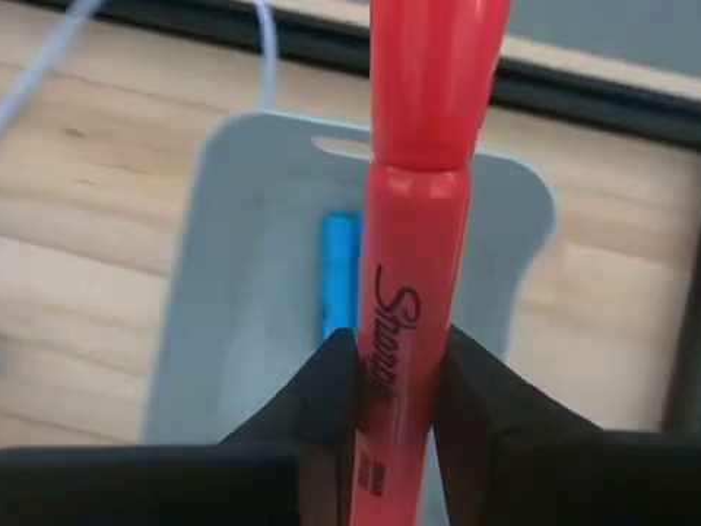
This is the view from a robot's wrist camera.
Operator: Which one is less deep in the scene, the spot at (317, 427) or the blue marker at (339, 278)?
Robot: The spot at (317, 427)
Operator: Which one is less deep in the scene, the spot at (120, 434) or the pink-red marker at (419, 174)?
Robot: The pink-red marker at (419, 174)
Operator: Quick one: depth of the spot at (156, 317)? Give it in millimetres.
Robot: About 256 mm
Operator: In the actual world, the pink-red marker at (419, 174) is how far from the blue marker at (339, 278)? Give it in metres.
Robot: About 0.165 m
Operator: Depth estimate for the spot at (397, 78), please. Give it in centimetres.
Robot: About 6.6 cm
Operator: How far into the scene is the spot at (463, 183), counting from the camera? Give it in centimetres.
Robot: About 7.4 cm
